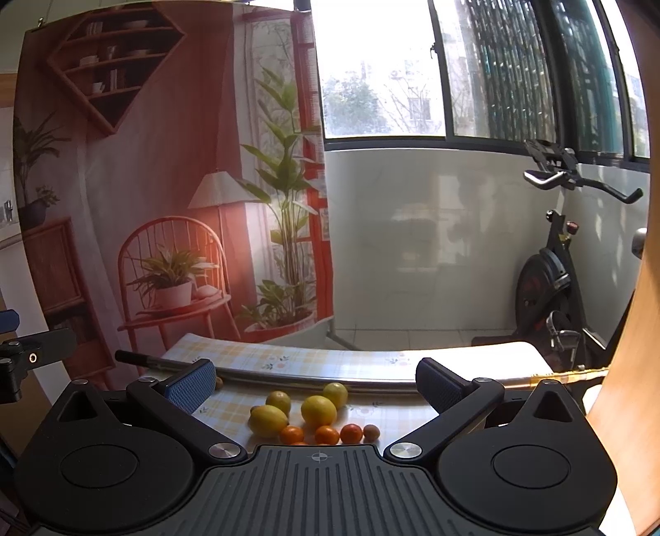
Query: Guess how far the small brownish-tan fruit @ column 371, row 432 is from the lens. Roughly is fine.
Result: ~0.44 metres
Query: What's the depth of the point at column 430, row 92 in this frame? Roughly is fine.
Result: ~1.31 metres
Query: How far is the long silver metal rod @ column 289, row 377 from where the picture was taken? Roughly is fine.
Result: ~0.58 metres
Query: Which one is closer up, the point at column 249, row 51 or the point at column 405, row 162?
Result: the point at column 249, row 51
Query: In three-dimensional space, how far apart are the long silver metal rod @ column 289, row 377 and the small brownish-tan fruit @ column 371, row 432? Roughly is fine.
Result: ~0.21 metres
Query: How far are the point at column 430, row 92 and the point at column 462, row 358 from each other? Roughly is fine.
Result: ~1.40 metres
